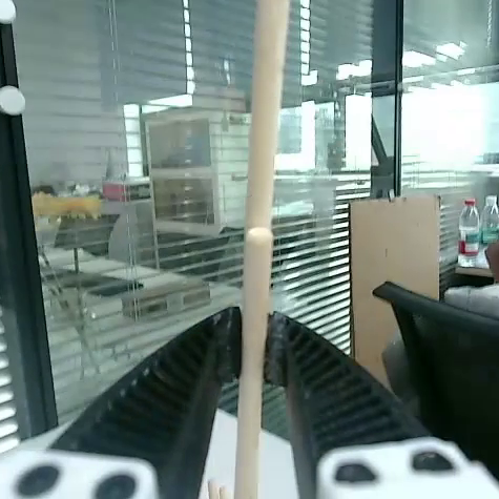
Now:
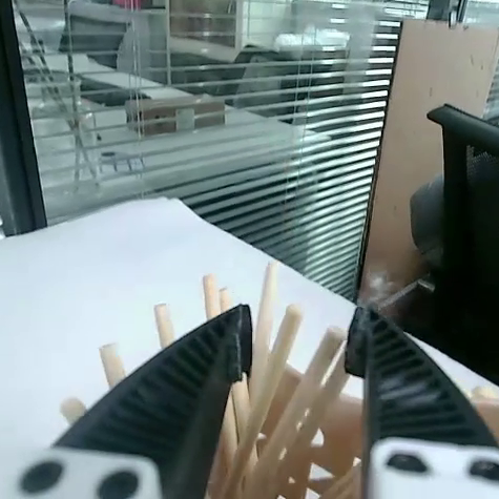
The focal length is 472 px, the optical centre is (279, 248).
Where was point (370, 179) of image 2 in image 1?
[348, 335]
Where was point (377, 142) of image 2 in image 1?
[348, 300]
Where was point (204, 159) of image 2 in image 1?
hidden
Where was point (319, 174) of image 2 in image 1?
hidden
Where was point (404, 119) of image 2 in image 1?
[366, 281]
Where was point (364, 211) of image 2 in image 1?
hidden
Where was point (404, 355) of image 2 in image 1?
on the gripper
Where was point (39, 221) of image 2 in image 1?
[51, 420]
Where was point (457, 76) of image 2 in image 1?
[406, 237]
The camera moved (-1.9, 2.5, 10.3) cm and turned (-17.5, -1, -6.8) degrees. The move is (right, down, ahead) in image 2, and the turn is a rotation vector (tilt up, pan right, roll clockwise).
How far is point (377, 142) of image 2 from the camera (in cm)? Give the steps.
In image 1: (348, 300)
Lens distortion: small
With the camera's turn undone = (348, 300) rotated by (17.5, 1, 6.8) degrees = (359, 163)
Disparity in y = 163 - 142 = 21 px
Pixels from centre = 163 - 248 = -85 px
Depth = (focal length * move down - pixels from centre * move ahead) / disparity = (472 * 2.5 - (-85) * 10.3) / 21 = (1180 - (-875.5)) / 21 = 2055.5 / 21 = 97.9 cm
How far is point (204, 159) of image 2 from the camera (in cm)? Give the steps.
In image 1: hidden, so can't triangulate
Estimated depth ≈ 72.6 cm
